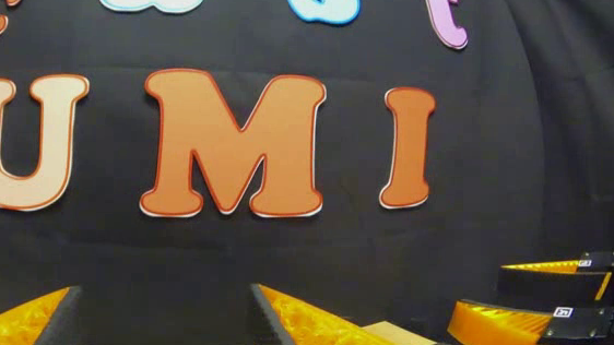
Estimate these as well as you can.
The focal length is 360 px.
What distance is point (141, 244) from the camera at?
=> The camera is 22.5 inches from point (141, 244).
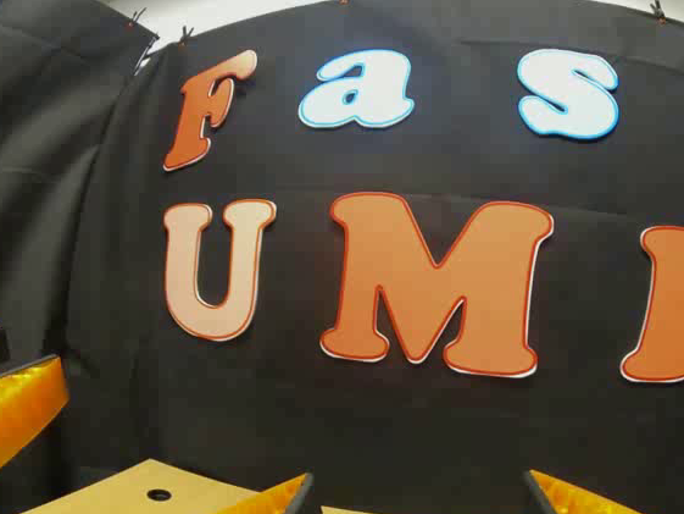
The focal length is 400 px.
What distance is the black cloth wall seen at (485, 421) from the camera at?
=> The camera is 21.0 inches from the black cloth wall seen at (485, 421).
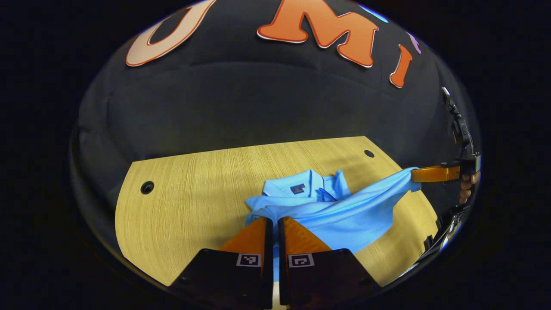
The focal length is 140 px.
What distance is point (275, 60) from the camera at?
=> The camera is 9.0 inches from point (275, 60).
